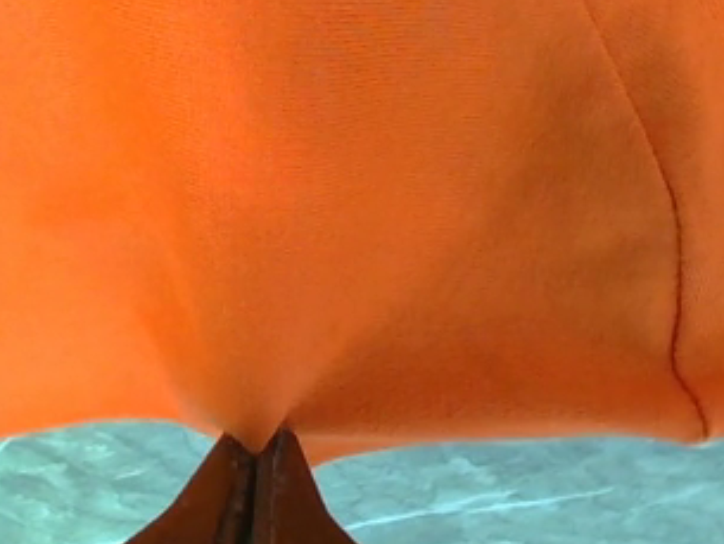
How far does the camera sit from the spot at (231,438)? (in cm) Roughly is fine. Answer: about 14 centimeters
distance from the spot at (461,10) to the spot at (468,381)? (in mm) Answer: about 65 millimeters
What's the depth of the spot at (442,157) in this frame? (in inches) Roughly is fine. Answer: about 5 inches
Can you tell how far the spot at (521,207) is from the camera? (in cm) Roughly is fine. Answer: about 14 centimeters
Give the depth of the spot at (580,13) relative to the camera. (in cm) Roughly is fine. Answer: about 12 centimeters
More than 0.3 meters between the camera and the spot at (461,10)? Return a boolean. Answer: false
